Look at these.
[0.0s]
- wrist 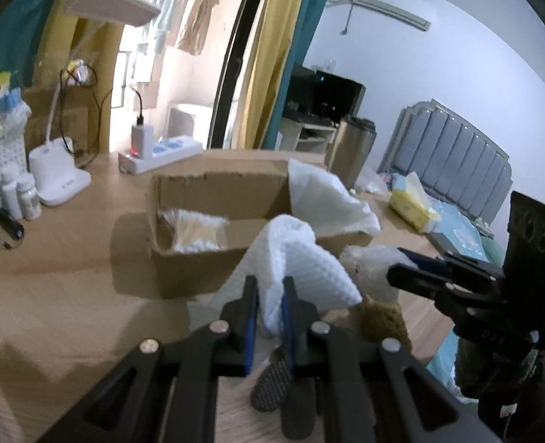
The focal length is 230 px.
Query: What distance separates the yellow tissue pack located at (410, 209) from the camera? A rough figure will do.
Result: 44 centimeters.
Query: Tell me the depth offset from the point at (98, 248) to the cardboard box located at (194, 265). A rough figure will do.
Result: -4 centimeters.
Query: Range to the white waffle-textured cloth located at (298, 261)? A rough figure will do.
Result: 12 centimeters.
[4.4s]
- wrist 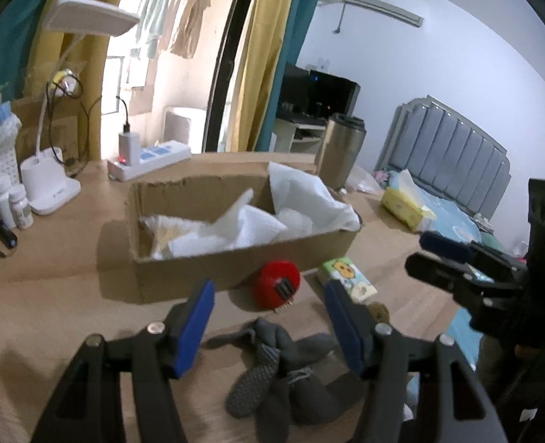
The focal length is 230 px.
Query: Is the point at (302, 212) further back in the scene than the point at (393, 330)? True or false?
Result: True.
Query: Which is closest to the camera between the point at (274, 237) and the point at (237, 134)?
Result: The point at (274, 237).
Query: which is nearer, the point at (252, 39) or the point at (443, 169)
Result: The point at (252, 39).
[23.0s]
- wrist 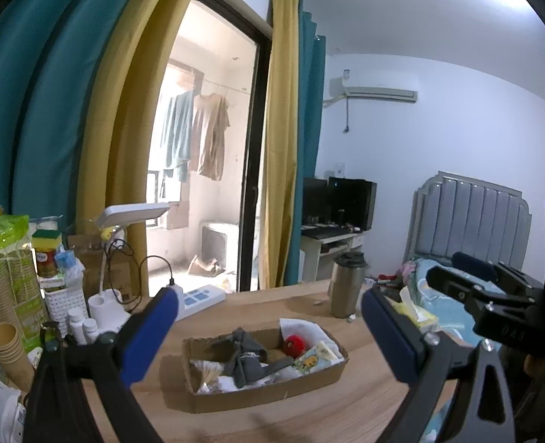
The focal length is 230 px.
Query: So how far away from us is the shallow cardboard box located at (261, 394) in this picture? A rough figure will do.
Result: 26 centimeters.
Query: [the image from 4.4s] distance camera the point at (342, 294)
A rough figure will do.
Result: 10 centimeters.
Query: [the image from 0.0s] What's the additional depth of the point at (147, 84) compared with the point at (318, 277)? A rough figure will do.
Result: 169 centimeters.
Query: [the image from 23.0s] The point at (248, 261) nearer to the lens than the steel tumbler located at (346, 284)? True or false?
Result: False.
